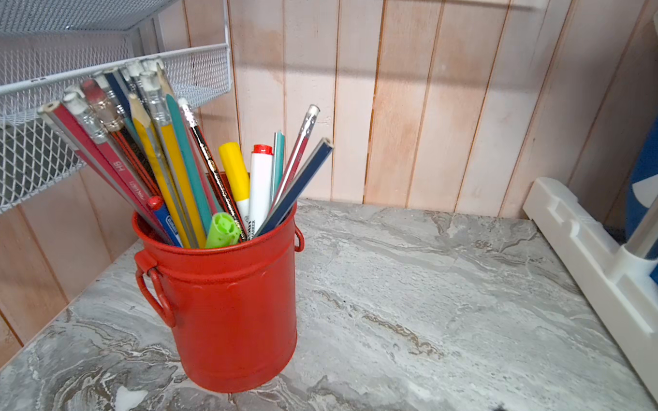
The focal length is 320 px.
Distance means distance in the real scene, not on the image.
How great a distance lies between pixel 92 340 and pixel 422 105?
415mm

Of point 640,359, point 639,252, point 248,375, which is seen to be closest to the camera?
point 248,375

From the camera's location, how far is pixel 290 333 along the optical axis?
223 mm

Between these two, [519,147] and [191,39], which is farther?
[519,147]

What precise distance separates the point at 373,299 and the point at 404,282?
0.041 metres

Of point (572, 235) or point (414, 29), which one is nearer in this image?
point (572, 235)

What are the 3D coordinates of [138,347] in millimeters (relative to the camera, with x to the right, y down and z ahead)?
(-145, 102, 236)

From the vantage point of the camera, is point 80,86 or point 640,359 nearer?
point 80,86

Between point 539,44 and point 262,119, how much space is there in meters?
0.340

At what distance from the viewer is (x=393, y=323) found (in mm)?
268

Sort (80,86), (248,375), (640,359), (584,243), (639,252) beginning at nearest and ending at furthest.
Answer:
(80,86)
(248,375)
(640,359)
(639,252)
(584,243)

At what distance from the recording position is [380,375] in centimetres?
22.6

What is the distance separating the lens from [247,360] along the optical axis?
199mm

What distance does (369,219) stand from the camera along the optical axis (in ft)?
1.341

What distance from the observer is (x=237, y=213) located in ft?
0.652

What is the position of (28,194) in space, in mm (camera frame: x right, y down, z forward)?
(-155, -4, 168)

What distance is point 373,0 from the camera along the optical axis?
38.8 cm

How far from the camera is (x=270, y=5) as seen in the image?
39.2 cm

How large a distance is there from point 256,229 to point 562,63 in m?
0.411

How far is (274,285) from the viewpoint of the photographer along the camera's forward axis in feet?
0.634

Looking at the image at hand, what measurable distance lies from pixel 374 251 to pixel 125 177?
25.5 centimetres

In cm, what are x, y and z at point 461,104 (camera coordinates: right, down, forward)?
(16.7, -11.6, 42.5)

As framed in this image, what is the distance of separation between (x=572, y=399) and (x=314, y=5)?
0.423 meters
